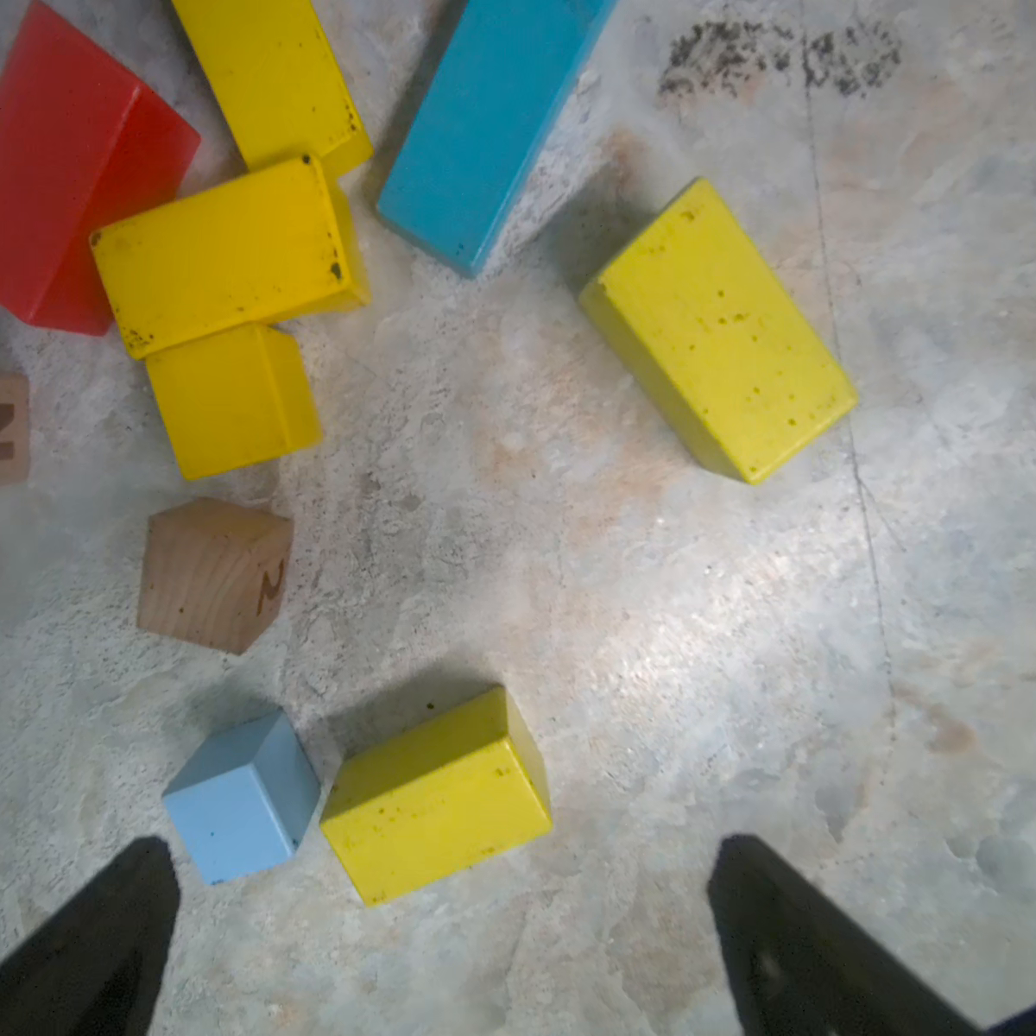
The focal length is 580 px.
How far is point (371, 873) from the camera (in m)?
0.161
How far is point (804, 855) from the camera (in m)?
0.182
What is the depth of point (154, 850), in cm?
8.8
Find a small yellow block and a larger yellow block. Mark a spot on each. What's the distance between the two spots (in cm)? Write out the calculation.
Small yellow block: at (248, 253), depth: about 13.2 cm
Larger yellow block: at (259, 41), depth: about 13.5 cm
Gap in the image plane: about 4.8 cm
Depth gap = 13.5 - 13.2 = 0.3 cm
Straight-line distance = sqrt(gap in the image plane^2 + depth gap^2) = sqrt(4.8^2 + 0.3^2) = 4.8 cm
